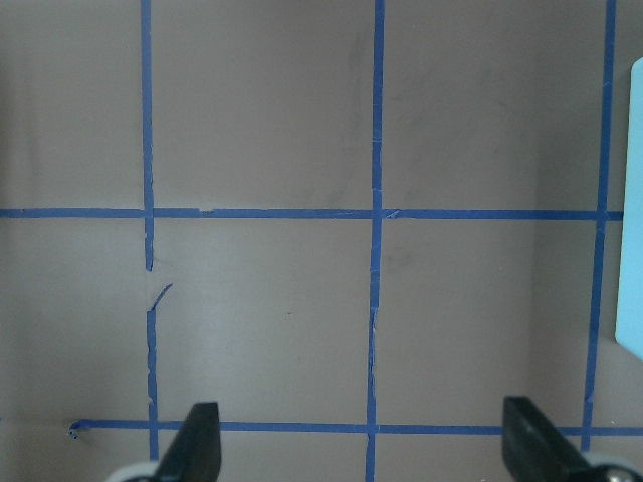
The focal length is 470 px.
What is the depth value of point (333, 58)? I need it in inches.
19.2
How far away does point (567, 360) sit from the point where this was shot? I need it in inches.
20.1
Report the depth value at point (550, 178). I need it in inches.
19.4
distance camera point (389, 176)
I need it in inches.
19.6
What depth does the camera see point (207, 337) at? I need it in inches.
20.5
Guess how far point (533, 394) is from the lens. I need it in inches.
20.3
